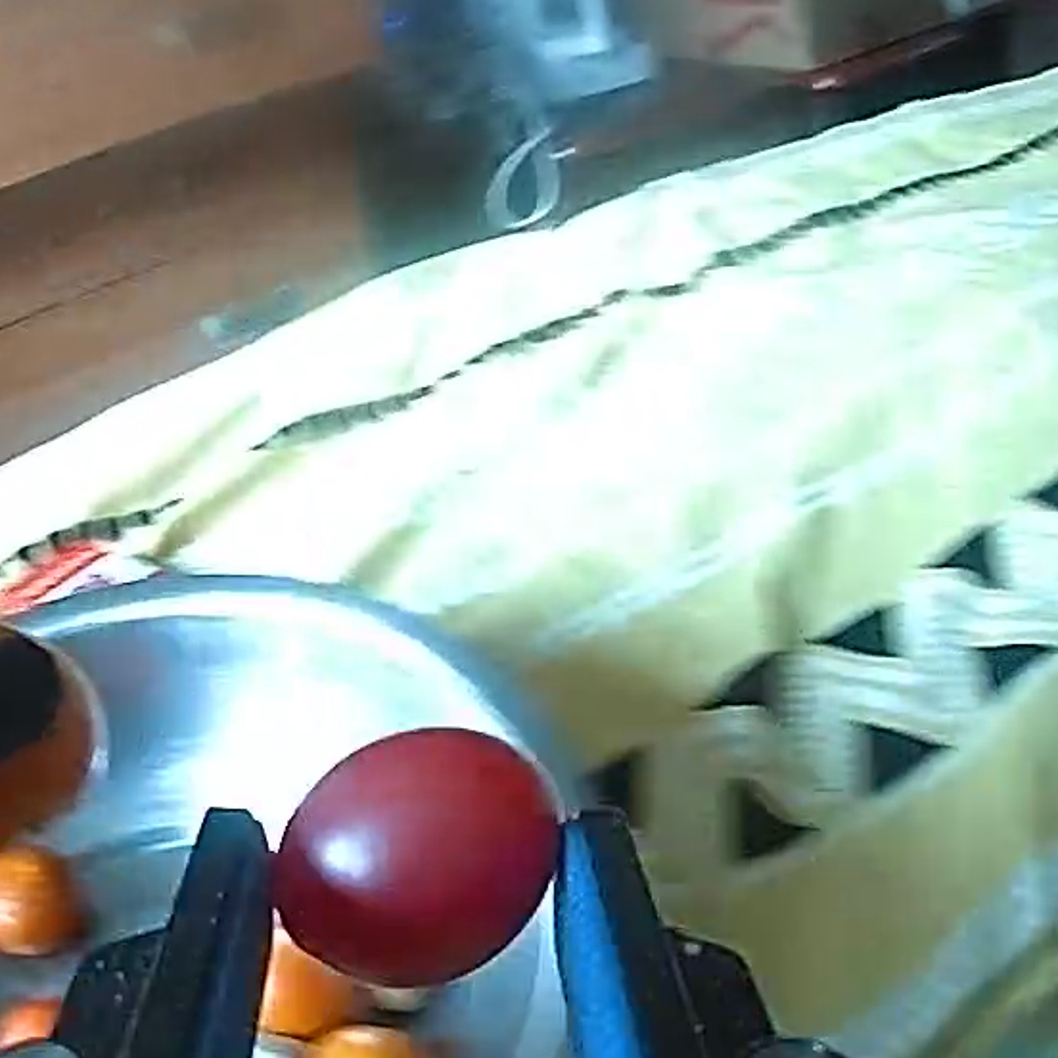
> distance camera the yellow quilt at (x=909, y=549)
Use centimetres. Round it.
About 50 centimetres.
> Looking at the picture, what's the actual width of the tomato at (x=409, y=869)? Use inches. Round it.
About 1 inch.
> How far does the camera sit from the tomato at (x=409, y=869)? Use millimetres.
About 113 millimetres.
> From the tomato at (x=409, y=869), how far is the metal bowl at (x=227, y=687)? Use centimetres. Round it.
About 31 centimetres.
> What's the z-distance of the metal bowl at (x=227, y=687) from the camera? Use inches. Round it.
About 17 inches.
